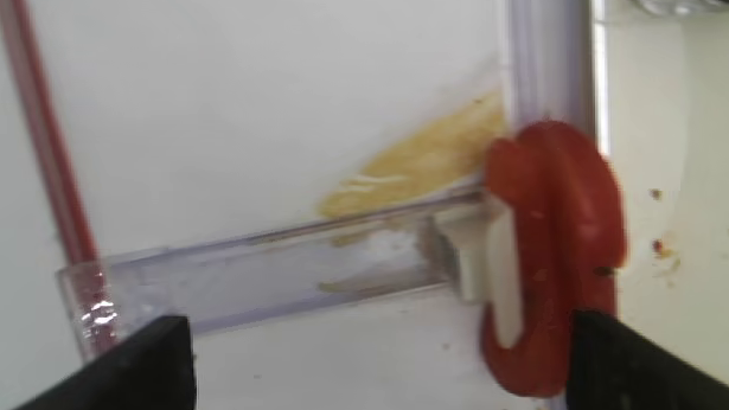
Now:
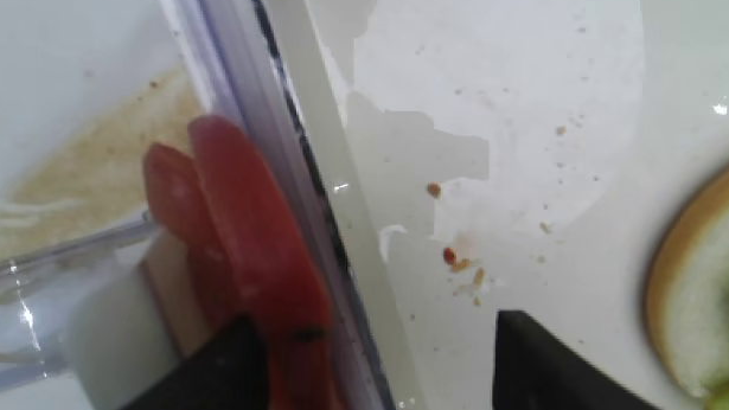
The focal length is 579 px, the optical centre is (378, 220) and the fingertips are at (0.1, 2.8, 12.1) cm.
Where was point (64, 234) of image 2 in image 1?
[388, 200]
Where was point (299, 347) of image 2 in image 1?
[595, 278]
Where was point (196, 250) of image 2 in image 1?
[522, 212]
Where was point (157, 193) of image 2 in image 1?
[495, 172]
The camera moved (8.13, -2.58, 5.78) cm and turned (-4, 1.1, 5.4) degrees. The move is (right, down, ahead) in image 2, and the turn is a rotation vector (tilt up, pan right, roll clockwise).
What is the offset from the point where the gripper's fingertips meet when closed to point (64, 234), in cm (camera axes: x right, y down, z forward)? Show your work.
Same point in image 1: (388, 200)
Lens distortion: small
Without the rotation = (388, 200) rotated by (4, -1.1, -5.4) degrees = (373, 159)
Parallax in x = 373 - 64 = 309 px
Pixels from centre = 373 - 378 = -5 px
Depth = (focal length · move right - pixels from centre · move ahead) / parallax = (579 · 8.13 - (-5) · 5.78) / 309 = (4707.27 - (-28.9)) / 309 = 4736.17 / 309 = 15.3 cm
Right of the camera = (x - centre x) · depth / focal length = (64 - 378) · 15.3 / 579 = -8.3 cm
Down from the camera = (y - centre y) · depth / focal length = (234 - 220) · 15.3 / 579 = 0.4 cm
Offset = (right, down, depth) - fingertips = (-8.3, 0.4, 15.3) - (0.1, 2.8, 12.1) = (-8.4, -2.4, 3.2) cm
Is that point where the fingertips would close? no
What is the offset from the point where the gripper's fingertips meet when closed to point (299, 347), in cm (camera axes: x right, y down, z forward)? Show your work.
Same point in image 1: (595, 278)
Lens distortion: small
Without the rotation = (595, 278) rotated by (4, -1.1, -5.4) degrees = (584, 217)
Parallax in x = 584 - 299 = 285 px
Pixels from centre = 584 - 378 = 206 px
Depth = (focal length · move right - pixels from centre · move ahead) / parallax = (579 · 8.13 - 206 · 5.78) / 285 = (4707.27 - 1190.68) / 285 = 3516.59 / 285 = 12.3 cm
Right of the camera = (x - centre x) · depth / focal length = (299 - 378) · 12.3 / 579 = -1.7 cm
Down from the camera = (y - centre y) · depth / focal length = (347 - 220) · 12.3 / 579 = 2.7 cm
Offset = (right, down, depth) - fingertips = (-1.7, 2.7, 12.3) - (0.1, 2.8, 12.1) = (-1.8, -0.1, 0.2) cm
Is that point where the fingertips would close? yes
